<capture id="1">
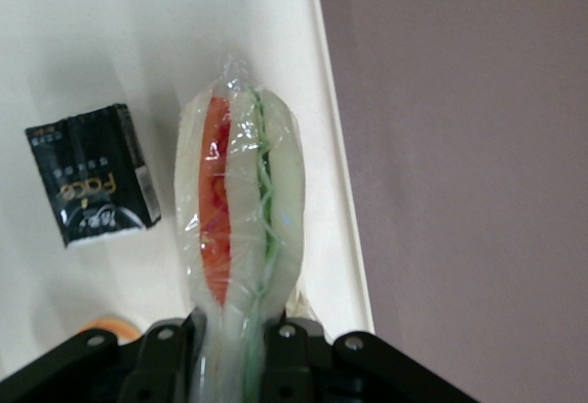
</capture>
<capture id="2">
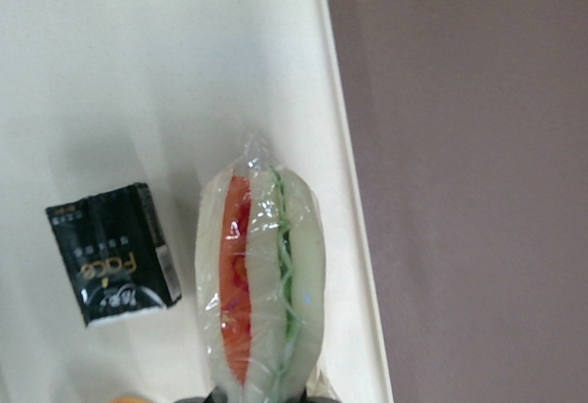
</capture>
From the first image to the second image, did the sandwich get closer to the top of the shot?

No.

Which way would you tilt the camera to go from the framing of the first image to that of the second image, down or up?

Up.

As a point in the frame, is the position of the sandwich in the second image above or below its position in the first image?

Below.

